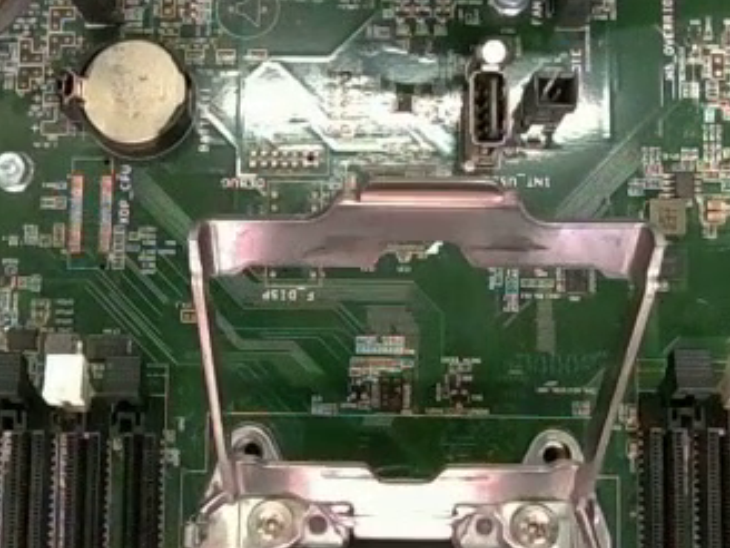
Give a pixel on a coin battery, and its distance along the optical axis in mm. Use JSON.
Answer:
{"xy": [136, 96], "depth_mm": 165}

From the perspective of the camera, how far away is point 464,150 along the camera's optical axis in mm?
169

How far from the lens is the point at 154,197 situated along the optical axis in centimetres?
16.8

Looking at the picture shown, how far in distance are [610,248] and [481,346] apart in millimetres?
30

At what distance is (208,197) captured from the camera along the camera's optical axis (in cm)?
16.8

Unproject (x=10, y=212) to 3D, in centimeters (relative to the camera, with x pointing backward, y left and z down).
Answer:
(-16.7, 6.8, -1.2)

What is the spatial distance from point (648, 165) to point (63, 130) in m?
0.112

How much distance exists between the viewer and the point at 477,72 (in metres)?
0.158

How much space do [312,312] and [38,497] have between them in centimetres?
6.0

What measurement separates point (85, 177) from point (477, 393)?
0.278 feet

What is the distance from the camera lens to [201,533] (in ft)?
0.511

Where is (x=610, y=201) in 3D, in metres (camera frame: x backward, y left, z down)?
(-0.168, -0.046, -0.014)

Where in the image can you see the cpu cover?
(430, 239)

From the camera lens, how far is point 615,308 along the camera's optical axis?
16.5cm

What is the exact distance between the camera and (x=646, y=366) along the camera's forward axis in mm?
163

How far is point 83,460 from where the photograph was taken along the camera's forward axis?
0.513 feet
